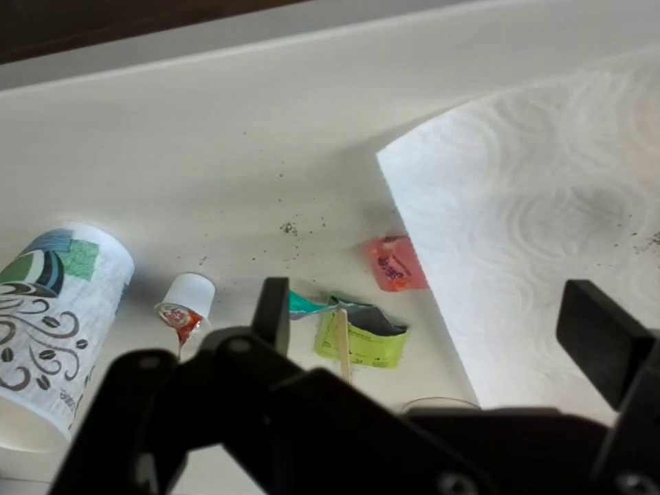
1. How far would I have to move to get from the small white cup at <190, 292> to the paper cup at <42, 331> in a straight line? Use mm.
85 millimetres
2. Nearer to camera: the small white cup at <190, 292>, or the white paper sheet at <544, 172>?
The white paper sheet
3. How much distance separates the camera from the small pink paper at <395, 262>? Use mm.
279 millimetres
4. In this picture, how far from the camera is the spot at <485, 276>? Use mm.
282 millimetres
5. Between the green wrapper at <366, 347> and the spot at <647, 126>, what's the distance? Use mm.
205 millimetres
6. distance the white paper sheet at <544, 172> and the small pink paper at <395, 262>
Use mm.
90 millimetres
